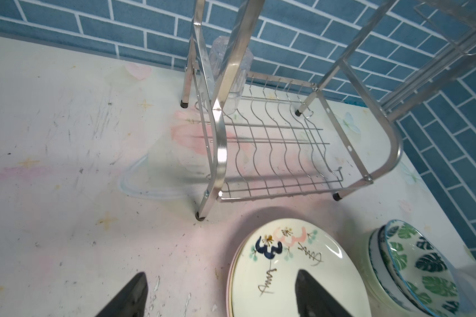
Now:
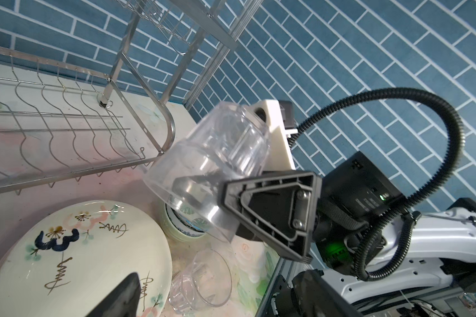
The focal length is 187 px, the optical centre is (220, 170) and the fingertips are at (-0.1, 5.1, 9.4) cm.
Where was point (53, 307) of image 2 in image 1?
[262, 311]
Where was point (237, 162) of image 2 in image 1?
out of view
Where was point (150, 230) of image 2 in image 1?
[346, 272]
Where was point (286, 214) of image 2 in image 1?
out of view
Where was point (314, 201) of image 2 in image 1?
out of view
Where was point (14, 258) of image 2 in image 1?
[245, 253]
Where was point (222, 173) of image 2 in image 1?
out of view
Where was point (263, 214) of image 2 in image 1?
out of view
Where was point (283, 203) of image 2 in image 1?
out of view
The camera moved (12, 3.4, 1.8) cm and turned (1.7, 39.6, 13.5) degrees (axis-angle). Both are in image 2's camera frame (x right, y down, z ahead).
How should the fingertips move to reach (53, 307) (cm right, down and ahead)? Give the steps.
Same point in image 1: (262, 311)
Lens distortion: small
With the camera's turn undone = (262, 311) rotated by (-1.7, -39.6, -13.5) degrees = (163, 326)
Shift in x = 163 - 53 = 110 px
Pixels from centre = 163 - 220 = -57 px
Depth = (focal length * move right - pixels from centre * move ahead) / shift = (187 * 12 - (-57) * 1.8) / 110 = (2244 - (-102.6)) / 110 = 2346.6 / 110 = 21.3 cm
Right of the camera ~ -19.0 cm
Down from the camera ~ 14.5 cm
From the fingertips = (right, down, depth) - fingertips = (-19.0, 14.5, 21.3) - (-0.1, 5.1, 9.4) = (-18.9, 9.4, 11.9) cm
Between the fingers? no
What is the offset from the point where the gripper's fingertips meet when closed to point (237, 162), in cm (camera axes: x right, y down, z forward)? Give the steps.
Same point in image 1: out of view, so can't triangulate
Depth by eye ~ 14.2 cm
Right of the camera = (x - centre x) * depth / focal length = (237 - 220) * 14.2 / 187 = 1.3 cm
Down from the camera = (y - centre y) * depth / focal length = (162 - 170) * 14.2 / 187 = -0.6 cm
From the fingertips = (right, down, depth) - fingertips = (1.3, -0.6, 14.2) - (-0.1, 5.1, 9.4) = (1.4, -5.7, 4.8) cm
Between the fingers? no
